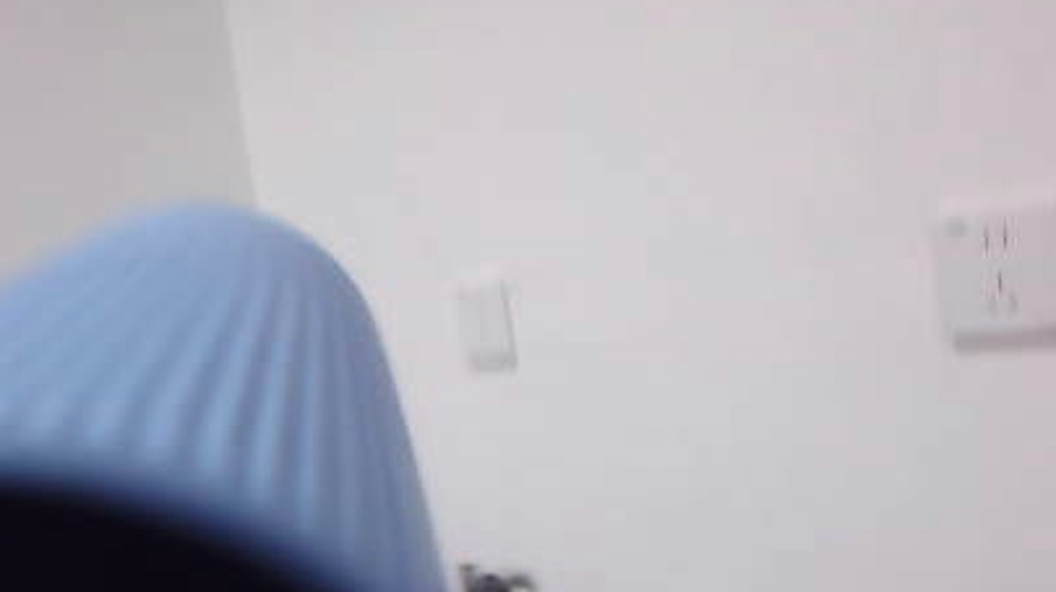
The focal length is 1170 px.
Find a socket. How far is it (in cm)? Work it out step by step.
Position in the image: (1010, 269)
Edge pixels: (998, 198), (1010, 348)
Apparent size = sqrt((1010 - 998)^2 + (348 - 198)^2) = 150 px
Actual size: about 9.6 cm
Depth = focal length * actual size / apparent size = 1170 * 9.6 / 150 = 74.9 cm
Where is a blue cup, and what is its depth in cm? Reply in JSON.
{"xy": [165, 397], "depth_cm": 10.4}
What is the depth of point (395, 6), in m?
1.124
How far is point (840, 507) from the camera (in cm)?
87.3
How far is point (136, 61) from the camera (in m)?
1.249
